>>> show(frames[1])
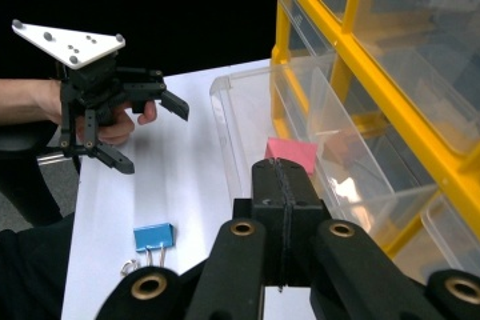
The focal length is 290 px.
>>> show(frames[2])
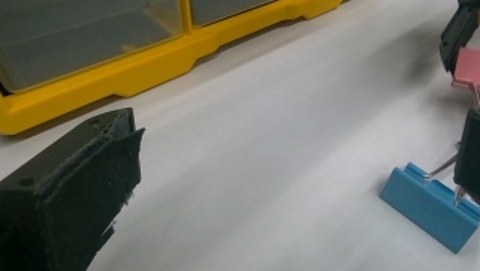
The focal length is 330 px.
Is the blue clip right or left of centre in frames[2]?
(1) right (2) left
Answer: (1)
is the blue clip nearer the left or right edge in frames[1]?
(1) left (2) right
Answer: (1)
